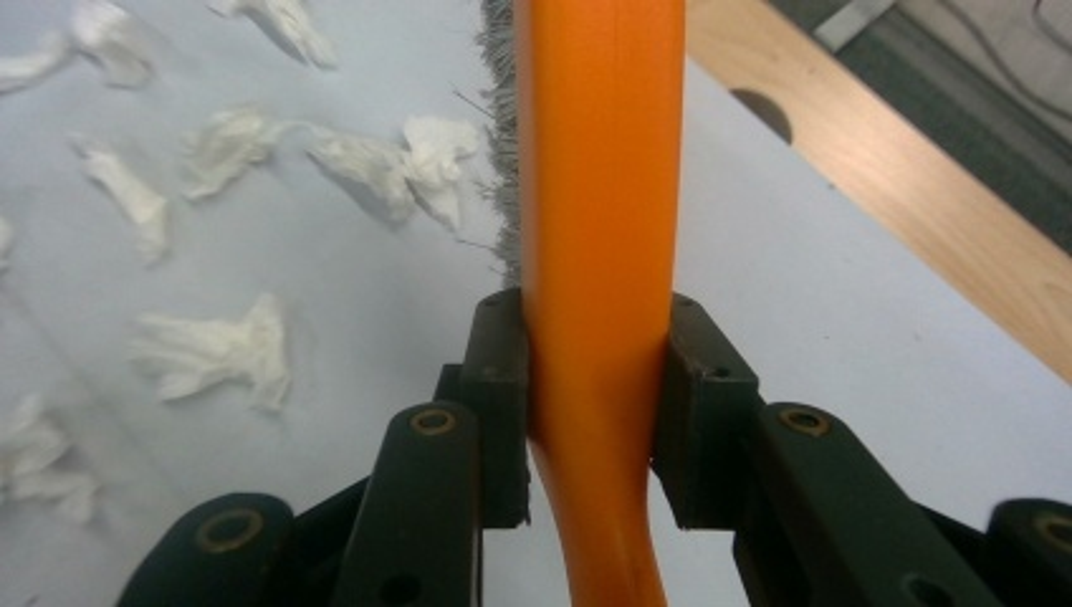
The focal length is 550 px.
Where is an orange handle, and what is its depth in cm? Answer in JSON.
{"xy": [600, 46], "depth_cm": 7.3}
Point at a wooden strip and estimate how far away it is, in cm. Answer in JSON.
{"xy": [999, 261], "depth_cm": 31.6}
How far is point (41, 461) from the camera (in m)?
0.179
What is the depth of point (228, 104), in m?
0.233
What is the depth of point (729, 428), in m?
0.075
